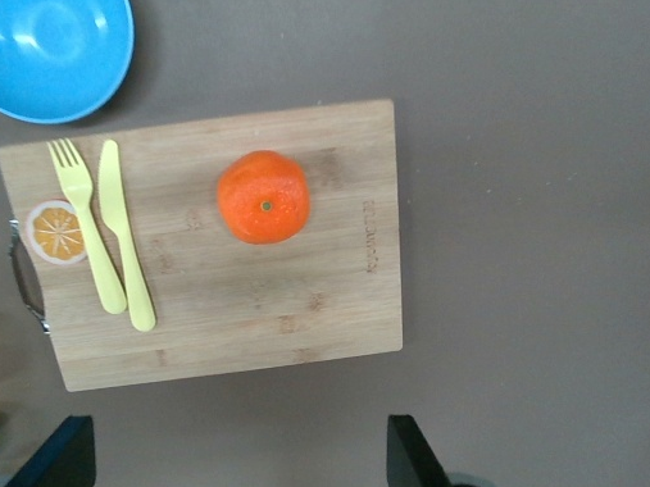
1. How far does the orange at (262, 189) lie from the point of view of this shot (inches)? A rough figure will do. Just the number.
14
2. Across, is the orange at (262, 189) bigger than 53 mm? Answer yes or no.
yes
